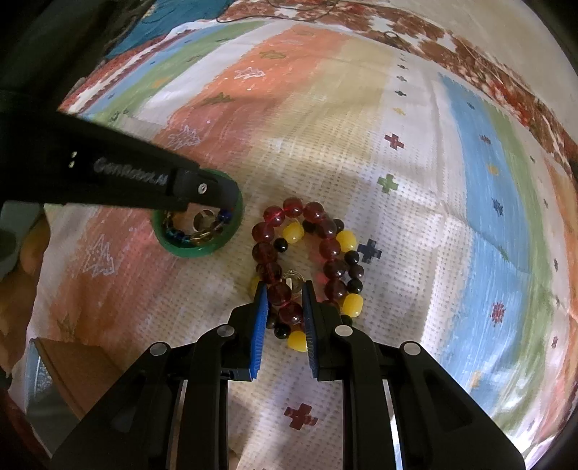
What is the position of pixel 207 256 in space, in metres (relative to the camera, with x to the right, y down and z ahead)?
(-0.055, 0.013, 0.144)

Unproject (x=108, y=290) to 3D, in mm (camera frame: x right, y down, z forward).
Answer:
(-142, 42, 129)

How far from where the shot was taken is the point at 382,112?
0.642 feet

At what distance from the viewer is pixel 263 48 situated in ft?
0.86

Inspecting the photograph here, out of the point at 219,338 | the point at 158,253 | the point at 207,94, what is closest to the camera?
the point at 219,338

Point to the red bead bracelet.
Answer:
(269, 231)

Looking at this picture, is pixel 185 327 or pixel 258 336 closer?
pixel 258 336

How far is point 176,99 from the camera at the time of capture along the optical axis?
211 mm

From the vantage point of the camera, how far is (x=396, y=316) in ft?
0.41

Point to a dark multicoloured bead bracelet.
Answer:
(181,235)

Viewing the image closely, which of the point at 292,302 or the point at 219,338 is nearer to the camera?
the point at 219,338

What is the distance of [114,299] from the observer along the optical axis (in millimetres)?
128

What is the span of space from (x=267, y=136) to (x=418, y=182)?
13.5 centimetres

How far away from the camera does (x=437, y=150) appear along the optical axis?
0.18 metres

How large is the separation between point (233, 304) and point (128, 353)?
0.10 meters

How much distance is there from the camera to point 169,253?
0.14 m

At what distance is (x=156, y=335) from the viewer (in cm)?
12.1

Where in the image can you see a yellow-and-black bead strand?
(347,240)

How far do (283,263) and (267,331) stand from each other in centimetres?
4.4

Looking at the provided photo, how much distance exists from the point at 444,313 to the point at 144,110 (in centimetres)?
37.3
